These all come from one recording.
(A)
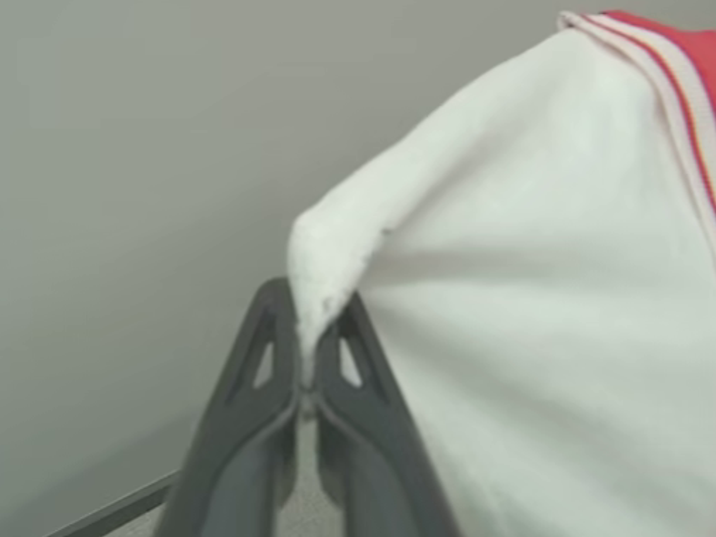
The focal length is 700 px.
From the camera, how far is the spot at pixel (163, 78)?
Around 417 mm
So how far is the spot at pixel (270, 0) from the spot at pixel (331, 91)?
Around 84 mm
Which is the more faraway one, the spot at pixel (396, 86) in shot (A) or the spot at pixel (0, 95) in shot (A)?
The spot at pixel (396, 86) in shot (A)
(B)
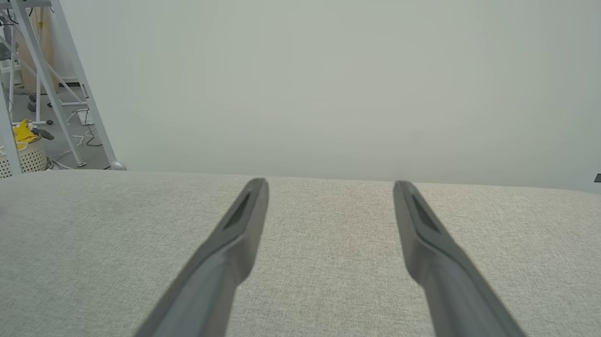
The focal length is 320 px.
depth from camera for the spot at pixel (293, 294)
Around 285 mm
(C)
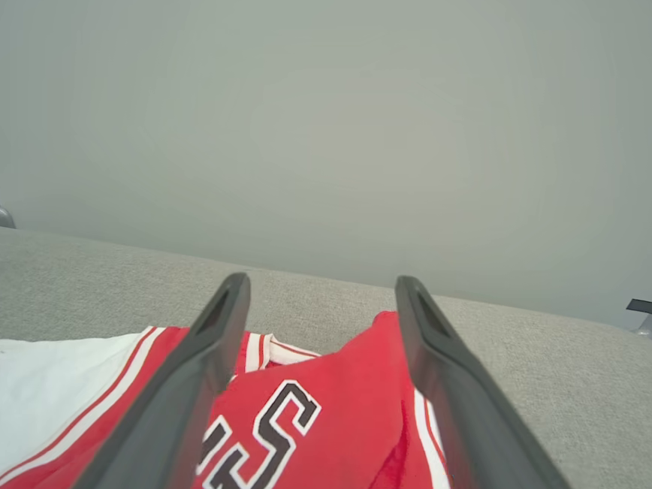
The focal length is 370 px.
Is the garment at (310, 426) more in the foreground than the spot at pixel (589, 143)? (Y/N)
Y
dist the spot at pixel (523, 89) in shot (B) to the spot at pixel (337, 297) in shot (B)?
Around 521 mm
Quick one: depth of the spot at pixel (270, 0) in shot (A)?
Around 418 mm
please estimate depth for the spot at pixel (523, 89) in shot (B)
Around 536 mm
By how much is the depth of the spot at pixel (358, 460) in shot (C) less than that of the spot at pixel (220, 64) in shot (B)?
508 mm
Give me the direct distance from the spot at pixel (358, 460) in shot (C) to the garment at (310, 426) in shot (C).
Around 24 mm
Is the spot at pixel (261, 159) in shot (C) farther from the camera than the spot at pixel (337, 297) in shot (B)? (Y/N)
Y
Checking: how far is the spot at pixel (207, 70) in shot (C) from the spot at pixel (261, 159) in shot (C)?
Around 139 mm
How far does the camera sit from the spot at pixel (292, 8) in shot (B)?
Around 568 mm
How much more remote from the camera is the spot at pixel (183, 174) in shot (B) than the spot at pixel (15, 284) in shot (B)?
Around 218 mm
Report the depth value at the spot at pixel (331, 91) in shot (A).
Around 483 mm
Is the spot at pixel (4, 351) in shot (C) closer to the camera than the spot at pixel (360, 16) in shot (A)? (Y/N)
Y
